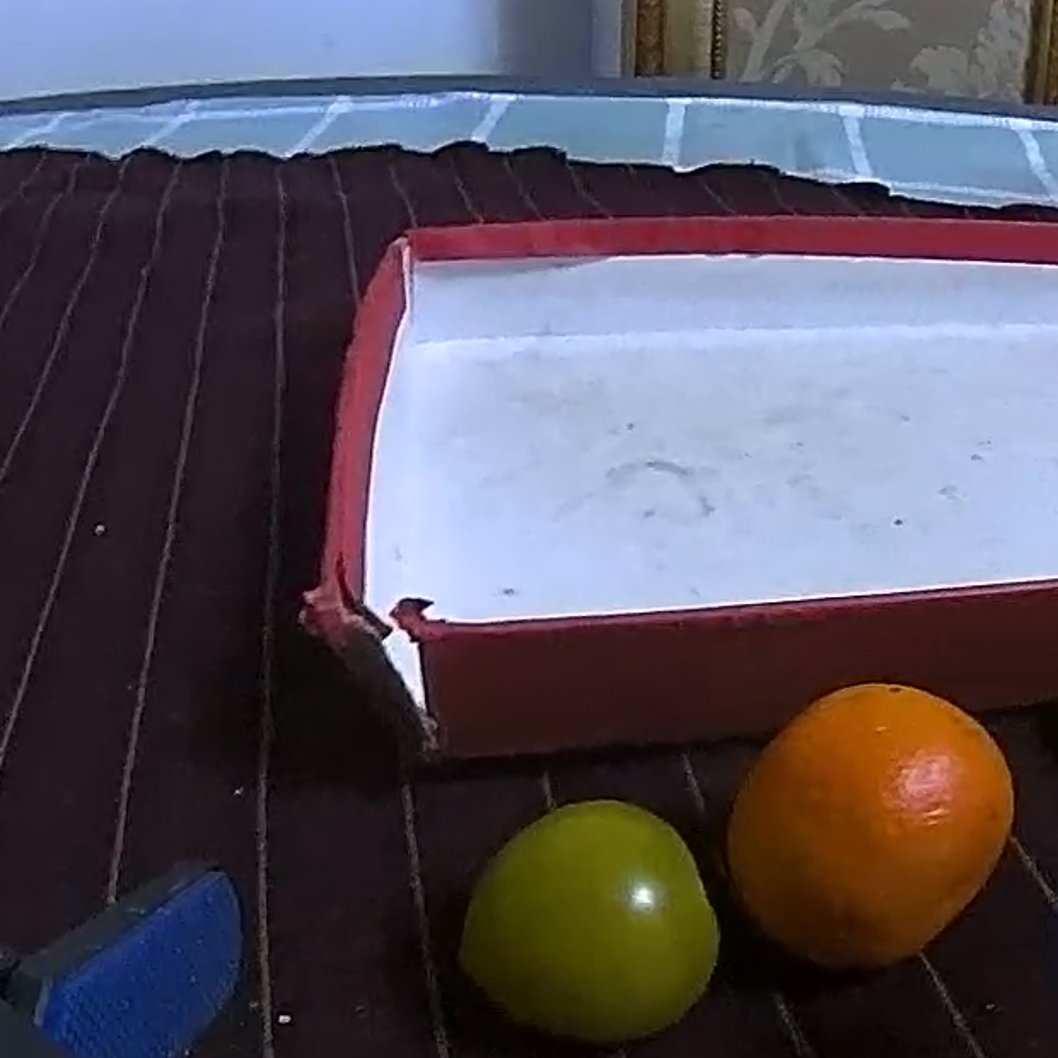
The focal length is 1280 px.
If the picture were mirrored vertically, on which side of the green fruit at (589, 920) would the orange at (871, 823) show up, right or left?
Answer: Right.
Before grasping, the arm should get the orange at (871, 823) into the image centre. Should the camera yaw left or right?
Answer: Right.
